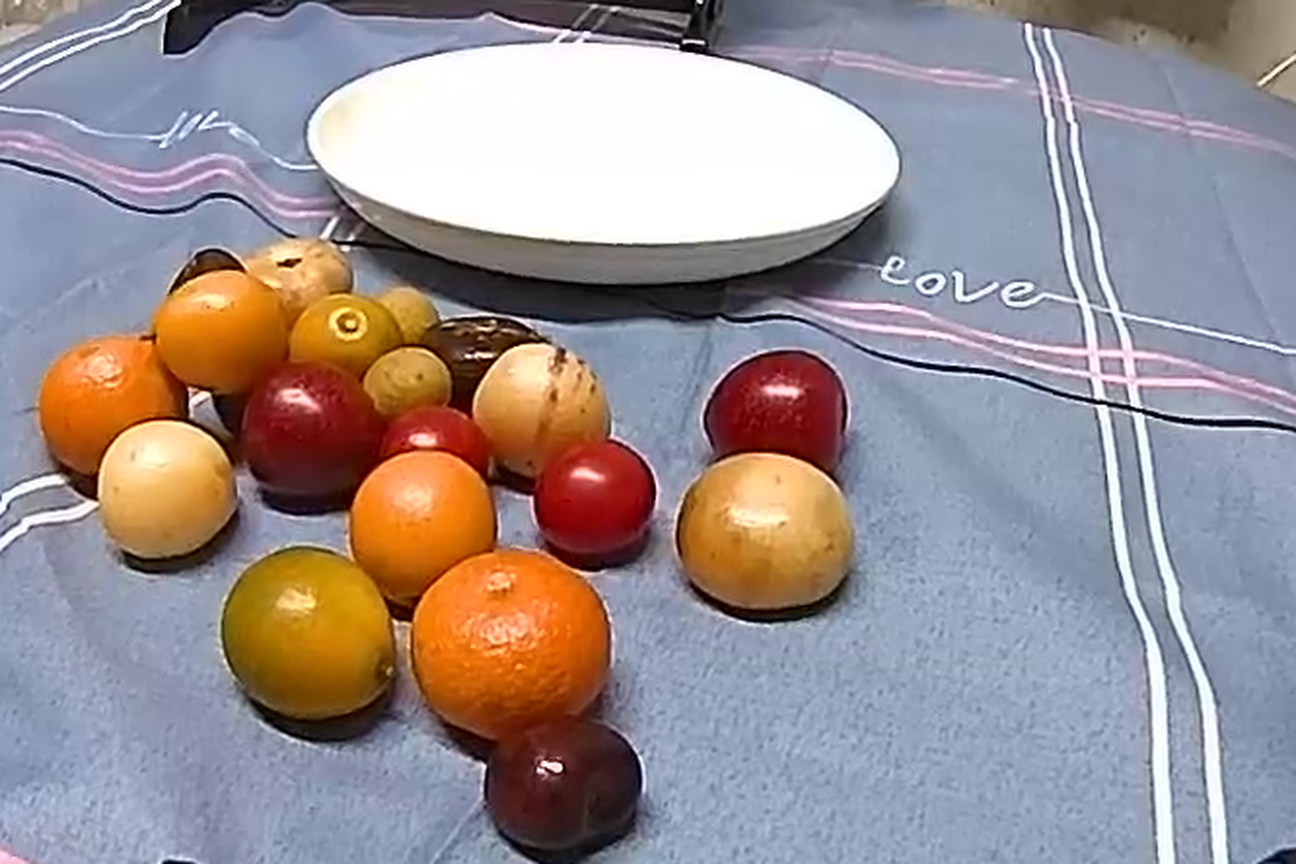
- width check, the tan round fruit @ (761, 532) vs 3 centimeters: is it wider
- yes
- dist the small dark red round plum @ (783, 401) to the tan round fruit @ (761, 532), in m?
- 0.053 meters
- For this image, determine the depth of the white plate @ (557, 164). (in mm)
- 528 millimeters
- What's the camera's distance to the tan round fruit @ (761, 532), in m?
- 0.299 meters
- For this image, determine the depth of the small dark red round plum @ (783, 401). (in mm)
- 337 millimeters
